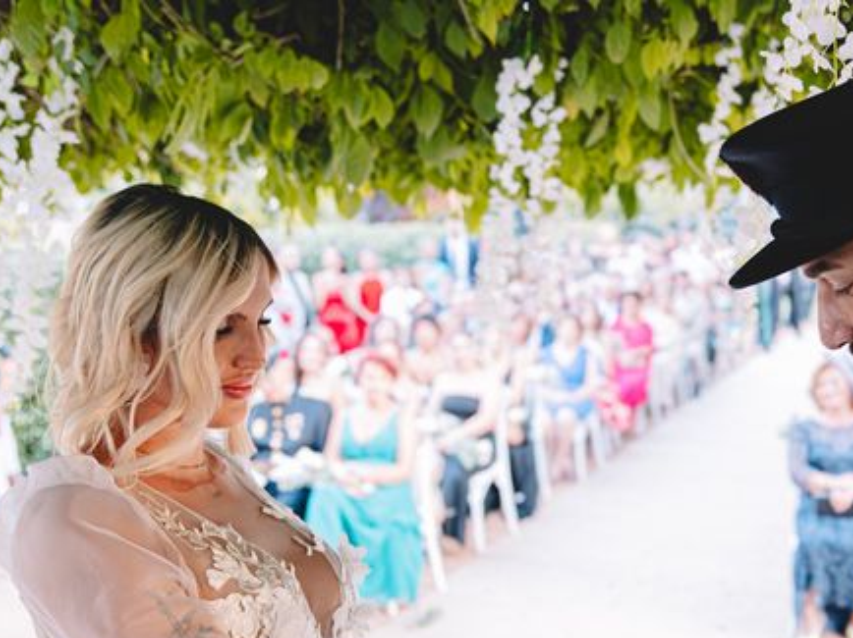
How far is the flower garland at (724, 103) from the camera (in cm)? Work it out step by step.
Opposite edges: (739, 24), (709, 180)
Real size ≈ 40.7 cm
Size in the image = sqrt((739 - 709)^2 + (180 - 24)^2) = 159 px
Focal length ≈ 1260 px
Depth = focal length * real size / size in the image = 1260 * 40.7 / 159 = 322.5 cm
